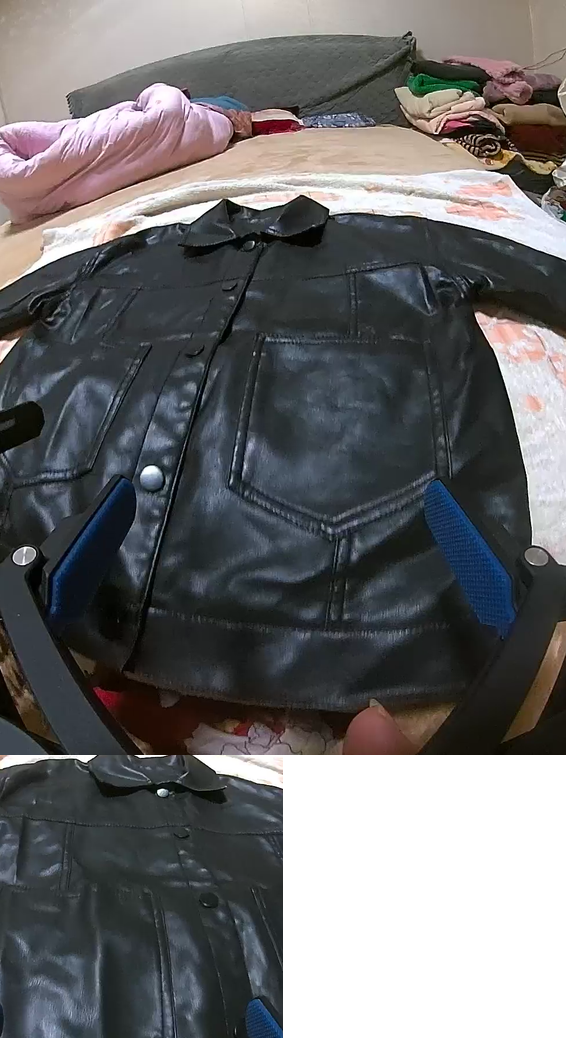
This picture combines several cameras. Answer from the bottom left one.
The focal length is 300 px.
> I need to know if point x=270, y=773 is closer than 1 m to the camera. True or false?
True.
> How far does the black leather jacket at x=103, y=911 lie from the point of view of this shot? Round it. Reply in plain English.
It's about 0.22 m away.
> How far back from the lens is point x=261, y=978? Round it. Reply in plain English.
Roughly 0.20 m.
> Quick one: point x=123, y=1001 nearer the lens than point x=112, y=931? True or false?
True.
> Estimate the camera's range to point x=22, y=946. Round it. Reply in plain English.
It's 0.18 m away.
